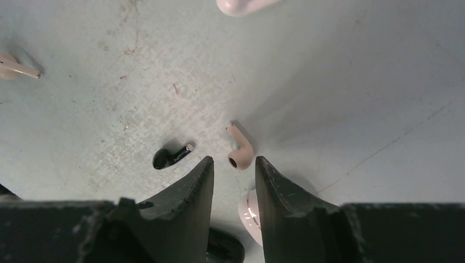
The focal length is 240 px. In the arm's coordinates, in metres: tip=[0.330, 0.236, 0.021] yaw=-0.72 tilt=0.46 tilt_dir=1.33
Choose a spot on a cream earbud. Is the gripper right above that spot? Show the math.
Cream earbud: at (239, 156)
Spot straight below the gripper: (233, 159)
Error right in the image ≈ 0.004 m
Error up in the image ≈ 0.002 m
Image right, in the arm's axes = (cos(yaw), sin(yaw)) = (cos(-0.72), sin(-0.72)) = (0.752, -0.659)
Image up, in the arm's axes = (-sin(yaw), cos(yaw)) = (0.659, 0.752)
Move = error right × image right + error up × image up = 0.004 × (0.752, -0.659) + 0.002 × (0.659, 0.752) = (0.004, -0.001) m
New position = tip + move = (0.330, 0.236) + (0.004, -0.001) = (0.334, 0.235) m
Length of the move = √(0.004² + (-0.001)²) = 0.004 m
Lined up (within 0.02 m)? 0.004 < 0.02, so yes
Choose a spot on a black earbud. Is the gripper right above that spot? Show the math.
Black earbud: at (165, 159)
Spot straight below the gripper: (233, 159)
Error right in the image ≈ -0.052 m
Error up in the image ≈ -0.010 m
Image right, in the arm's axes = (cos(yaw), sin(yaw)) = (cos(-0.72), sin(-0.72)) = (0.752, -0.659)
Image up, in the arm's axes = (-sin(yaw), cos(yaw)) = (0.659, 0.752)
Move = error right × image right + error up × image up = -0.052 × (0.752, -0.659) + (-0.010) × (0.659, 0.752) = (-0.046, 0.027) m
New position = tip + move = (0.330, 0.236) + (-0.046, 0.027) = (0.284, 0.263) m
Length of the move = √((-0.046)² + 0.027²) = 0.053 m
Lined up (within 0.02 m)? 0.053 ≥ 0.02, so no
